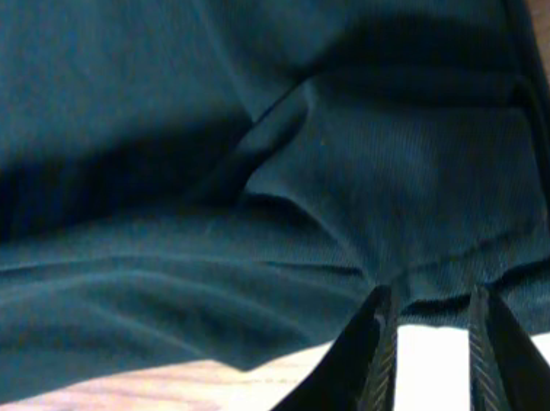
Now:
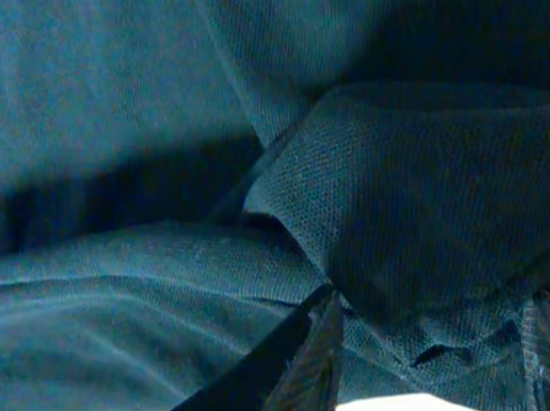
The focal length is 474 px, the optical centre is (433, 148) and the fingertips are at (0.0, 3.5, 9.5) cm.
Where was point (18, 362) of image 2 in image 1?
[16, 336]
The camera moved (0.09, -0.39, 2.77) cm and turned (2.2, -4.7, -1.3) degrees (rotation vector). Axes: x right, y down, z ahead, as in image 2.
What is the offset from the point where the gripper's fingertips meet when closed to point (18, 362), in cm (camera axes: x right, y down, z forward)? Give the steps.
Match in image 1: (16, 336)
Lens distortion: small
With the camera's turn undone = (16, 336) rotated by (-2.2, 4.7, 1.3) degrees = (71, 336)
Disparity in x = 71 − 18 = 53 px
Pixels from centre = 71 − 433 = -362 px
Depth = (focal length × move right − pixels from centre × move ahead) / disparity = (474 × 0.09 − (-362) × 2.77) / 53 = (42.66 − (-1002.74)) / 53 = 1045.4 / 53 = 19.7 cm
Right of the camera ≈ -17.5 cm
Down from the camera ≈ 9.0 cm
From the fingertips = (right, down, depth) − fingertips = (-17.5, 9.0, 19.7) − (0.0, 3.5, 9.5) = (-17.5, 5.5, 10.2) cm
Is that point where the fingertips would close? no
